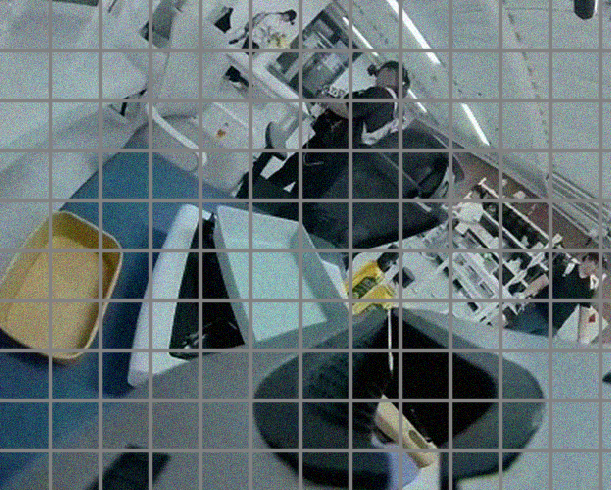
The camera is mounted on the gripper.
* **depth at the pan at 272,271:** 1.3 feet
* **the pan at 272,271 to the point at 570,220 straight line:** 15.4 feet
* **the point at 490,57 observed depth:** 5.6 feet
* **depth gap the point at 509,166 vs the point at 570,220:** 2.6 feet
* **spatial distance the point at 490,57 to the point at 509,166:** 7.6 feet
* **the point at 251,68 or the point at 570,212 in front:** the point at 251,68
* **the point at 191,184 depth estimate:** 1.8 feet
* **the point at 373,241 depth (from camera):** 2.8 feet
